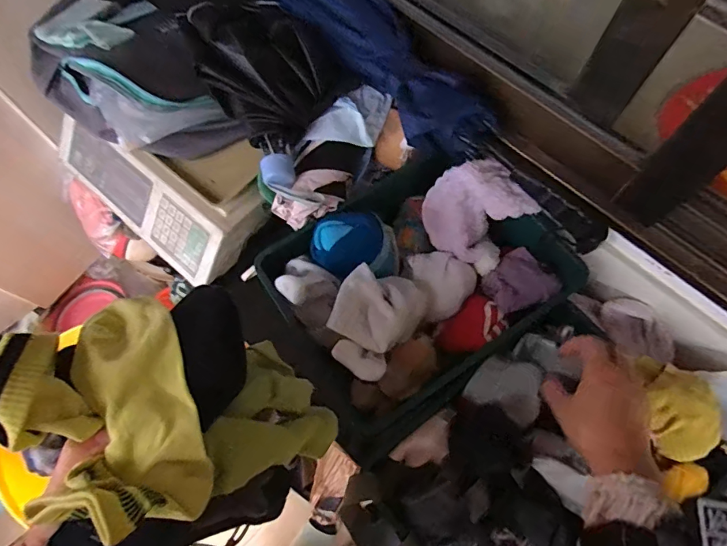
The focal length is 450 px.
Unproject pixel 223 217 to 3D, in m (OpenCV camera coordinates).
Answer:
(-0.179, -0.070, 0.564)

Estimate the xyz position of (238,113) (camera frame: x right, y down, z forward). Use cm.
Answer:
(-14.3, -18.2, 50.7)

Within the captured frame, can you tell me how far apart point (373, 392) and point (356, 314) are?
0.323ft

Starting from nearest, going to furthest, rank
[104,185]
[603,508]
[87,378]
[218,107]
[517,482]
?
1. [87,378]
2. [603,508]
3. [517,482]
4. [218,107]
5. [104,185]

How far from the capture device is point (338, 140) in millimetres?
533

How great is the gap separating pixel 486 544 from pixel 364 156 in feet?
1.50

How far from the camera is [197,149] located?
548 mm

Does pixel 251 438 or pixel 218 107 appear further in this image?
pixel 218 107

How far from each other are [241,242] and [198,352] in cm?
26.8

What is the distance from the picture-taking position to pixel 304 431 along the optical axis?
0.37 metres

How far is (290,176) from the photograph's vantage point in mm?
522

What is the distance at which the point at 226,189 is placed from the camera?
54.0 cm

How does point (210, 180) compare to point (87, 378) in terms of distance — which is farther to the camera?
point (210, 180)

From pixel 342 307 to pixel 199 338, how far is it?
16.7 cm

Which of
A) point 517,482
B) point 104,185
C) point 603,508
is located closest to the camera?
point 603,508

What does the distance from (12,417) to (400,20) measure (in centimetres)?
50.7

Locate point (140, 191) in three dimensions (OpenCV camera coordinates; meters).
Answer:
(-0.313, -0.114, 0.618)

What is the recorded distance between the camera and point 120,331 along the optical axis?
319 mm

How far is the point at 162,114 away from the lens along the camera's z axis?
49.8cm

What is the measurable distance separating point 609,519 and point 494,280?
0.892 feet

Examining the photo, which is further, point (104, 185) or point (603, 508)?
point (104, 185)

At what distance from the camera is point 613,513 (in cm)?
32.3

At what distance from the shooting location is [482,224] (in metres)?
0.57
